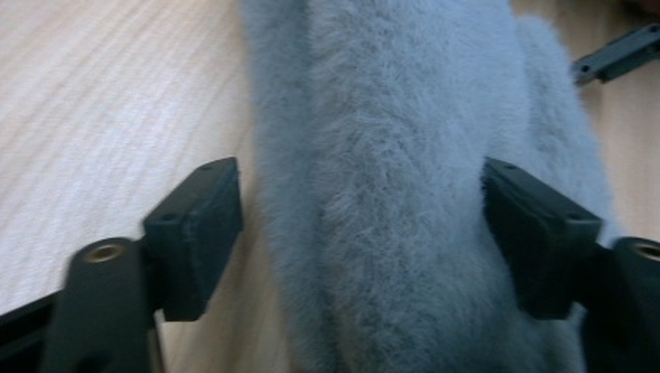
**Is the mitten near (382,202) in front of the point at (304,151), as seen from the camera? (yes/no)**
yes

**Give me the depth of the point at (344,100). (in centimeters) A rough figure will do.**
9 cm

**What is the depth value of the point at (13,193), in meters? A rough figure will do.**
0.10 m

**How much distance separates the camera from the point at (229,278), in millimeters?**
104 mm

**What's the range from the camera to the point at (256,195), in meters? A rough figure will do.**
0.10 m

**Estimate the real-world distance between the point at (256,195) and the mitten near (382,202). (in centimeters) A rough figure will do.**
4 cm

